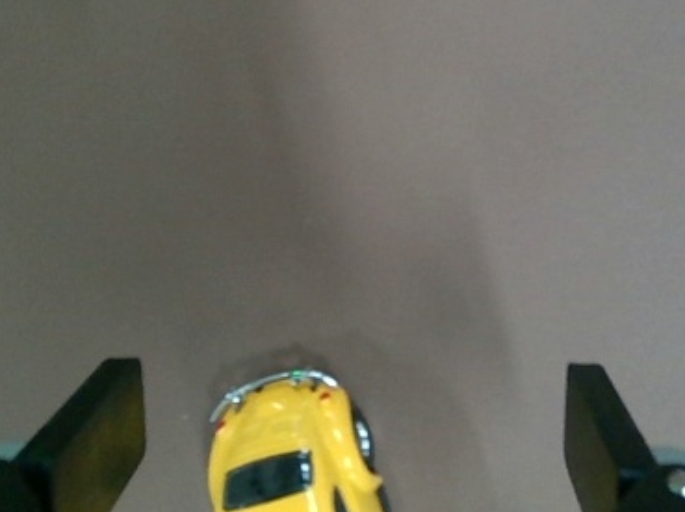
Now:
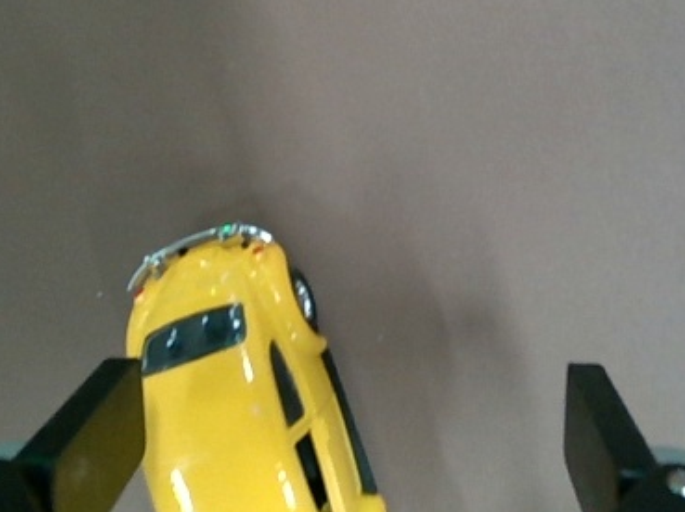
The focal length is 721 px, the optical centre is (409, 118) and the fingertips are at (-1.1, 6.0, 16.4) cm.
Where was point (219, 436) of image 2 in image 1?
out of view
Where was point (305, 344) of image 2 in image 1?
[362, 483]
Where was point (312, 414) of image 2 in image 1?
out of view
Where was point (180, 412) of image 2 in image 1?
out of view
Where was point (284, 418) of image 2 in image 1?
out of view
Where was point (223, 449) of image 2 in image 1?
out of view
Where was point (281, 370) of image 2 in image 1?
out of view
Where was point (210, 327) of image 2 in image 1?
[282, 471]
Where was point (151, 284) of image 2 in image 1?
[231, 418]
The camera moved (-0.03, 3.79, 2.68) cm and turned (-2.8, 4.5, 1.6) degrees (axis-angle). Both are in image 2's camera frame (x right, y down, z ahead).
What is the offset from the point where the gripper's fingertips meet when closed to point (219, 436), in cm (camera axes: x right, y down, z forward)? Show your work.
Match in image 1: out of view, so can't triangulate
Depth by eye ≈ 15.8 cm
Right of the camera = (x - centre x) · depth / focal length = (219 - 409) · 15.8 / 721 = -4.2 cm
Down from the camera = (y - centre y) · depth / focal length = (436 - 118) · 15.8 / 721 = 7.0 cm
Offset = (right, down, depth) - fingertips = (-4.2, 7.0, 15.8) - (-1.1, 6.0, 16.4) = (-3.1, 1.0, -0.6) cm
Between the fingers? maybe
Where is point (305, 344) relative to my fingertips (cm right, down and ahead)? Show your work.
Match in image 1: (362, 483)
Lens distortion: small
Without the rotation = (362, 483) rotated by (2.8, -4.5, -1.6) degrees = (316, 444)
Shift in y = 444 - 344 = 100 px
Pixels from centre = 444 - 118 = 326 px
Depth = (focal length · move down - pixels from centre · move ahead) / shift = (721 · 3.79 - 326 · 2.68) / 100 = (2732.59 - 873.68) / 100 = 1858.91 / 100 = 18.6 cm
Right of the camera = (x - centre x) · depth / focal length = (305 - 409) · 18.6 / 721 = -2.7 cm
Down from the camera = (y - centre y) · depth / focal length = (344 - 118) · 18.6 / 721 = 5.8 cm
Offset = (right, down, depth) - fingertips = (-2.7, 5.8, 18.6) - (-1.1, 6.0, 16.4) = (-1.6, -0.2, 2.2) cm
Between the fingers? no
